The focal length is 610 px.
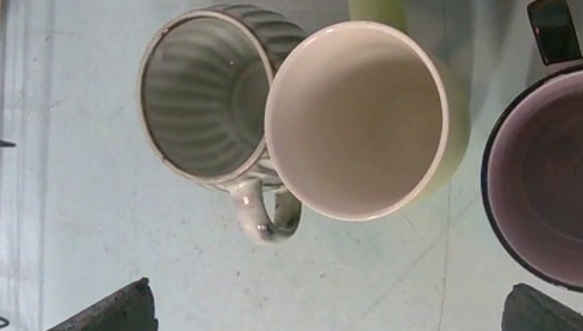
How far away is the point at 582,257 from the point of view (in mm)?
269

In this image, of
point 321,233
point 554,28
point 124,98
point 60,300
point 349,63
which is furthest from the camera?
point 60,300

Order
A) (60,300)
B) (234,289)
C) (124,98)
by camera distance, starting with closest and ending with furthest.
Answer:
(234,289), (124,98), (60,300)

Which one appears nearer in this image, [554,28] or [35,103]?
[554,28]

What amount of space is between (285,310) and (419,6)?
20.1 centimetres

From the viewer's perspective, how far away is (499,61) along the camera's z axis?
12.65 inches

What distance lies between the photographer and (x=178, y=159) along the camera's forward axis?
1.078 ft

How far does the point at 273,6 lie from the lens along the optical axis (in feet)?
1.25

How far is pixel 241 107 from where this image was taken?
1.263 feet

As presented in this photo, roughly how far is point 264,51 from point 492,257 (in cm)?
16.4

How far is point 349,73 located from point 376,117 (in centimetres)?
5.3

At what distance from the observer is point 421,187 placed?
0.24 meters

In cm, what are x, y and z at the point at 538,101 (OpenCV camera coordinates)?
(10.6, -2.7, 25.4)

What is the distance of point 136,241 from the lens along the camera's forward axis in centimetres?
43.4

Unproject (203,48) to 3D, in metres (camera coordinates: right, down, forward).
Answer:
(-0.048, -0.064, 0.349)

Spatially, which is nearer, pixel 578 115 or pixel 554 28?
pixel 554 28

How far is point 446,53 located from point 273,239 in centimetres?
13.8

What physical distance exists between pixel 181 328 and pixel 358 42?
25.0cm

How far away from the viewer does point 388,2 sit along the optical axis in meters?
0.28

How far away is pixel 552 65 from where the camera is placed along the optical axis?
0.24 meters

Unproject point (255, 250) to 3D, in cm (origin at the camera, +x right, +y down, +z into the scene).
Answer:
(-2.2, 5.5, 39.1)

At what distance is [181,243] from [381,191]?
18.0 centimetres

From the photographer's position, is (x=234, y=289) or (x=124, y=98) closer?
(x=234, y=289)
